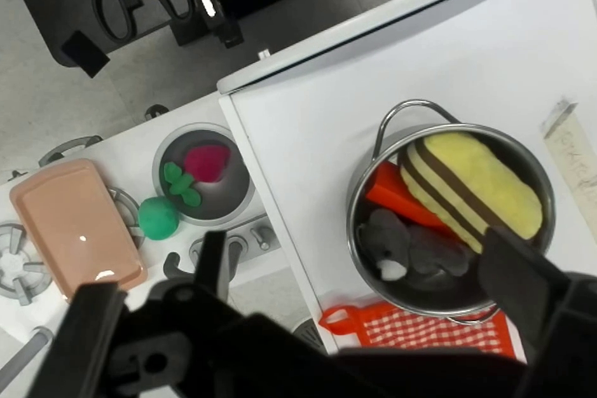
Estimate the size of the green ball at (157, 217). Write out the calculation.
Real size ≈ 6.6 cm
Edges: (148, 198), (167, 237)
Apparent size = √((167 − 148)² + (237 − 198)²) = 43 px
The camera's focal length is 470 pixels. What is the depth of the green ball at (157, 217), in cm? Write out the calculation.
Distance = focal length × real size ÷ apparent size = 470 × 6.6 ÷ 43 = 72.1 cm
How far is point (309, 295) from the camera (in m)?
0.353
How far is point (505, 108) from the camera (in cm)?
31.1
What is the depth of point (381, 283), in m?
0.300
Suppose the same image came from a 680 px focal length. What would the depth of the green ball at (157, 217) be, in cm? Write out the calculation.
Distance = focal length × real size ÷ apparent size = 680 × 6.6 ÷ 43 = 104.4 cm
